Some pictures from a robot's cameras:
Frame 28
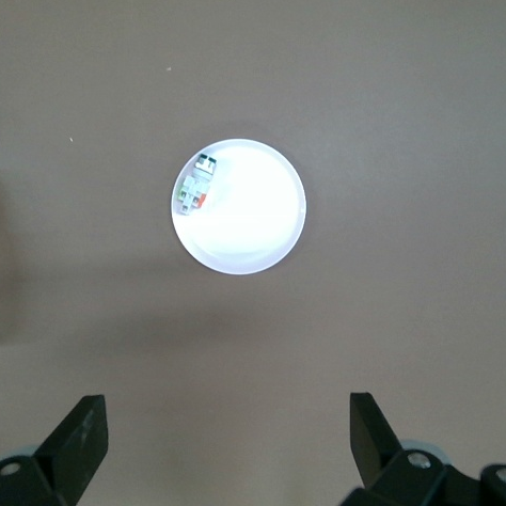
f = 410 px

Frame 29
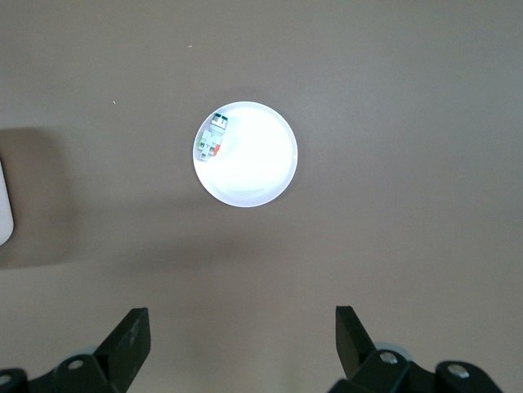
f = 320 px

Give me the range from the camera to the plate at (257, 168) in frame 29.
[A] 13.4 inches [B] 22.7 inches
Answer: B
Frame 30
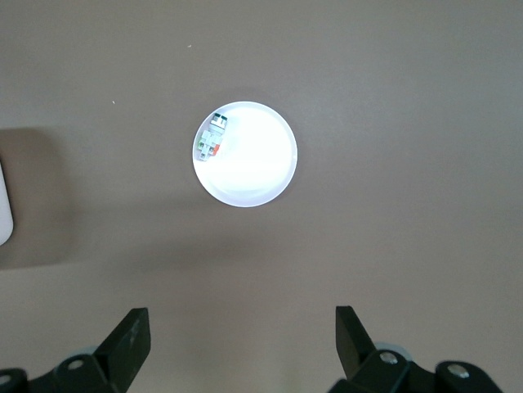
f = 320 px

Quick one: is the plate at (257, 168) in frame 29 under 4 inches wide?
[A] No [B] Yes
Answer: A
